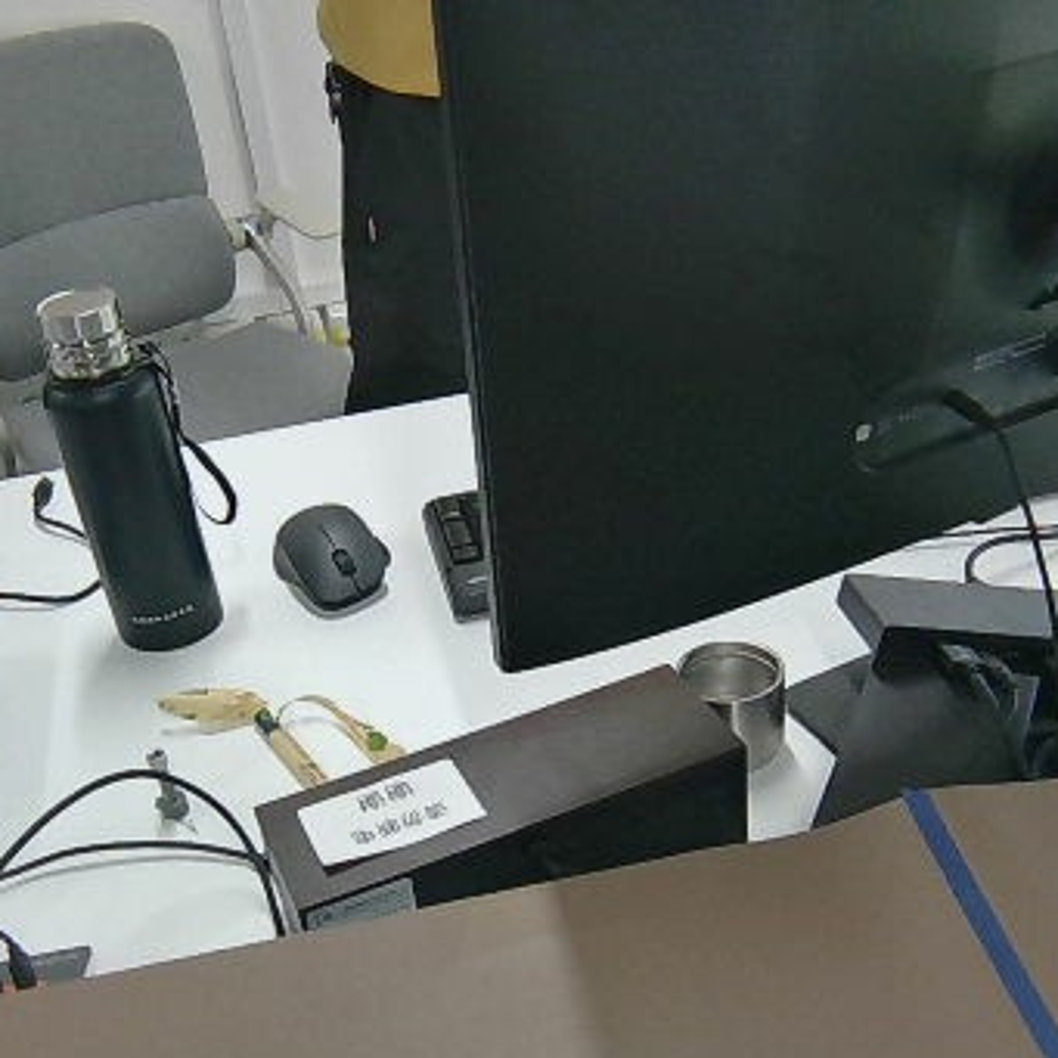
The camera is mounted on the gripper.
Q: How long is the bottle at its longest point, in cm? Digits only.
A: 22.9
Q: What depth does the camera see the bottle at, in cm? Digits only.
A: 84.1
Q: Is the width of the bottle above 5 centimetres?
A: yep
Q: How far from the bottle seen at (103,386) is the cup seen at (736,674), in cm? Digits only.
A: 40.3
